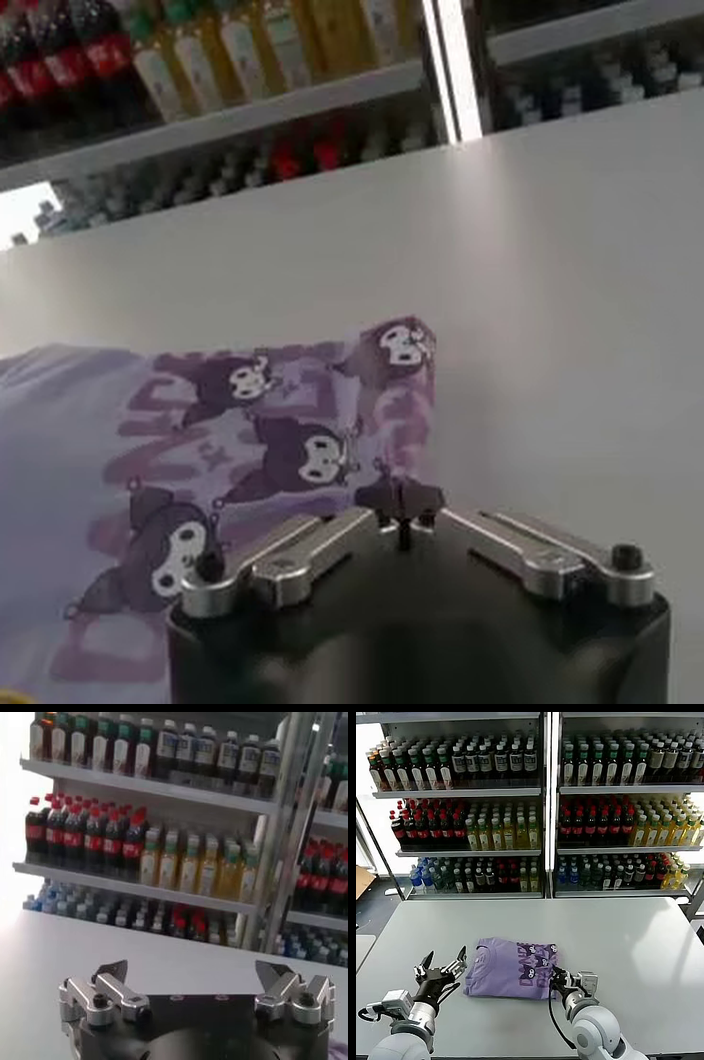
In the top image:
Operator: Tell me: the spot at pixel [573, 188] or the spot at pixel [22, 28], which is nearer the camera?
Robot: The spot at pixel [573, 188].
Operator: Tell me: the spot at pixel [616, 230] or the spot at pixel [426, 117], which is nearer the camera?
Robot: The spot at pixel [616, 230].
Operator: Tell me: the spot at pixel [322, 216] or the spot at pixel [689, 544], which is nearer the camera?
Robot: The spot at pixel [689, 544].
Operator: What distance is the spot at pixel [595, 65] from the camera at (centimetres)?
Robot: 105.6 centimeters.
Operator: Give me the direct distance from the spot at pixel [595, 65] to the spot at pixel [22, 28]. I need it in centimetres.
Robot: 91.6 centimeters.
Operator: Let me check the distance from the spot at pixel [573, 188] to the spot at pixel [616, 230]. I need it in centimetres.
Robot: 5.8 centimeters.
